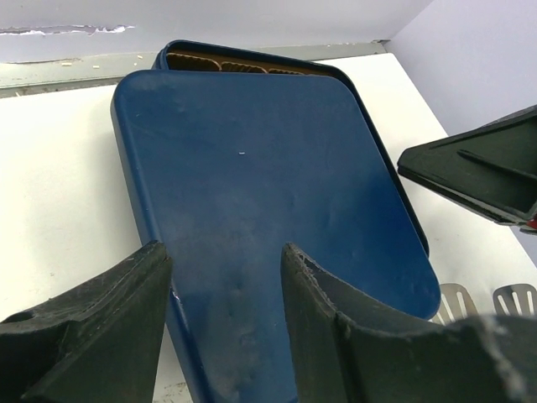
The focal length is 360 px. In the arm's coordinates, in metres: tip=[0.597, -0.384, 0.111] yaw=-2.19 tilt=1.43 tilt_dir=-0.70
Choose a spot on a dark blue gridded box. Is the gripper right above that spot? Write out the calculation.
Dark blue gridded box: pixel (255, 168)
Spot straight below the gripper: (200, 263)
Error right in the image ≈ 0.025 m
Error up in the image ≈ 0.057 m
Image right, in the arm's axes = (cos(yaw), sin(yaw)) = (cos(-2.19), sin(-2.19)) = (-0.580, -0.814)
Image up, in the arm's axes = (-sin(yaw), cos(yaw)) = (0.814, -0.580)
Move = error right * image right + error up * image up = 0.025 * (-0.580, -0.814) + 0.057 * (0.814, -0.580) = (0.032, -0.053) m
New position = tip + move = (0.597, -0.384) + (0.032, -0.053) = (0.629, -0.437) m
Distance to move = sqrt(0.032^2 + (-0.053)^2) = 0.062 m
Lined up (within 0.02 m)? 0.062 >= 0.02, so no
